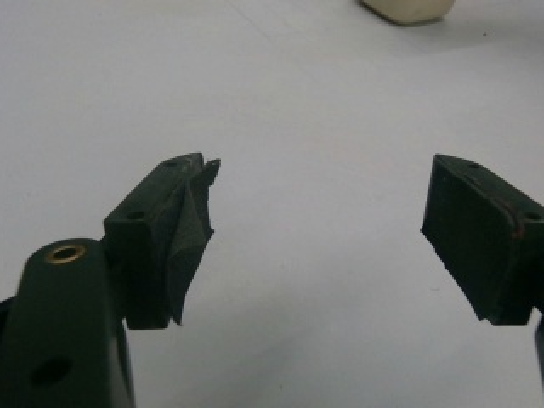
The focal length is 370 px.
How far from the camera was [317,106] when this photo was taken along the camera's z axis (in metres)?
0.234

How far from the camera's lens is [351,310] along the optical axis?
14.4cm

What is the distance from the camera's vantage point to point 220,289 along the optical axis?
0.477 feet

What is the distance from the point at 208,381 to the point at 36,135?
0.154m

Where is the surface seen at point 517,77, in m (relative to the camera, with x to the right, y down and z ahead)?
(0.204, -0.105, 0.290)

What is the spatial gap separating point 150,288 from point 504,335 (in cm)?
13.8

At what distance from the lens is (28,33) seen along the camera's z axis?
262mm

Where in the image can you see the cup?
(407,9)

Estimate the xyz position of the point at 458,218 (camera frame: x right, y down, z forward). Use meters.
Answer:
(0.048, 0.004, 0.091)

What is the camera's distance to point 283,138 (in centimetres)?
20.9

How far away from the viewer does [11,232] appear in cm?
15.5

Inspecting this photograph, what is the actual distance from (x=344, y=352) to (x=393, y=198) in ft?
0.284

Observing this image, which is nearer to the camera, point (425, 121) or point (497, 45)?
point (425, 121)

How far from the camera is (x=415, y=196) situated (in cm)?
18.8

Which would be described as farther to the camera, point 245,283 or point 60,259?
point 245,283

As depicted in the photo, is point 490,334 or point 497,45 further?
point 497,45

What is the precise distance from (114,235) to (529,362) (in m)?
0.153

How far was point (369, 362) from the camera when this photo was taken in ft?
0.428
